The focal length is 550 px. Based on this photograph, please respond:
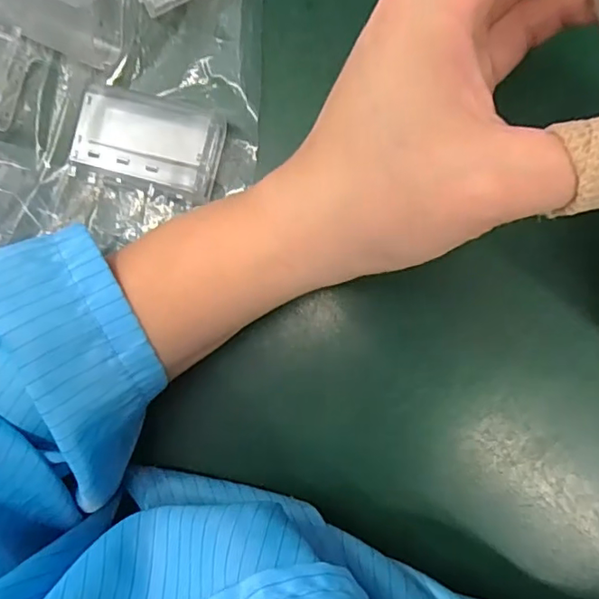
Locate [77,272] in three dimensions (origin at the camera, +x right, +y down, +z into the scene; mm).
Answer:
(-72, -9, 174)

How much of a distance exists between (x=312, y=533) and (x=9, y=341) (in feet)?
0.43

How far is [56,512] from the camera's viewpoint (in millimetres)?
201

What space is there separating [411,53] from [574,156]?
4.6 cm

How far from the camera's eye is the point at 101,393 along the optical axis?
17.5 cm

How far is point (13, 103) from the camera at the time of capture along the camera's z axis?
247mm

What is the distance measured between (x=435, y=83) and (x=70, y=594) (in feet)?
0.57

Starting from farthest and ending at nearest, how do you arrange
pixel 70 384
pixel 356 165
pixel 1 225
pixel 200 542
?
1. pixel 1 225
2. pixel 200 542
3. pixel 70 384
4. pixel 356 165

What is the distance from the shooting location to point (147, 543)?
0.19 meters

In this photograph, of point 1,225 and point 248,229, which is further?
point 1,225

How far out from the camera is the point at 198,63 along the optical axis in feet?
0.79

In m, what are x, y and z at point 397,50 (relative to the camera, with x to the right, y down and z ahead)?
(0.024, -0.062, 0.137)

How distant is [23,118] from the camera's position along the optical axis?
0.25 meters

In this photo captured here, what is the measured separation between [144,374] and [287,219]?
0.07m

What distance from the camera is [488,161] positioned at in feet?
0.44

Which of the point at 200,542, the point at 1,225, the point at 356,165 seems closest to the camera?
the point at 356,165

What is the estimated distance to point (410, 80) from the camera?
0.14 metres

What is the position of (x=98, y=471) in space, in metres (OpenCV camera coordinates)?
(-0.074, 0.063, 0.198)

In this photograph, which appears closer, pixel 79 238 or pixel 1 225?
pixel 79 238

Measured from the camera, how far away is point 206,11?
0.789 ft

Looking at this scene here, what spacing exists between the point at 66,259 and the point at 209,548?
0.372ft

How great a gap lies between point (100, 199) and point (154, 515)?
0.14 metres
